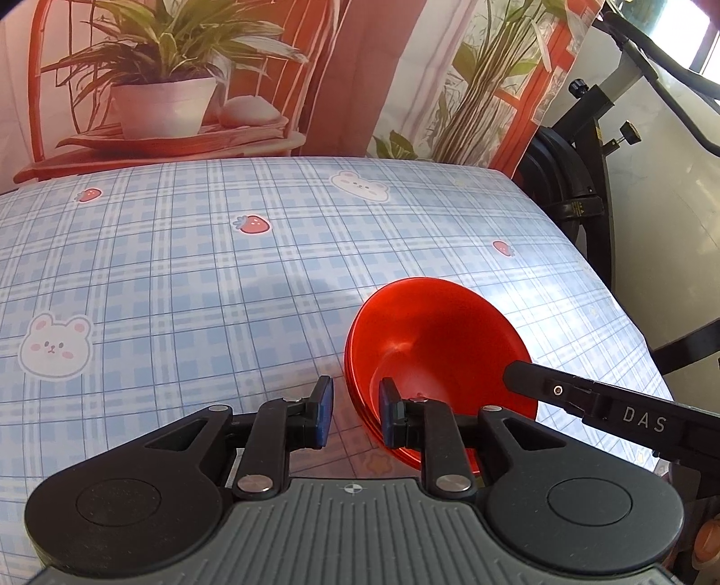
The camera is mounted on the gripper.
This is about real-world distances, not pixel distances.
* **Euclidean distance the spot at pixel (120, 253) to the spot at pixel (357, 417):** 220 mm
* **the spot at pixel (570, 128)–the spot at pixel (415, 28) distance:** 506 mm
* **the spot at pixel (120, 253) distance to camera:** 221 mm
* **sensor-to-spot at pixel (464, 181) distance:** 449 mm
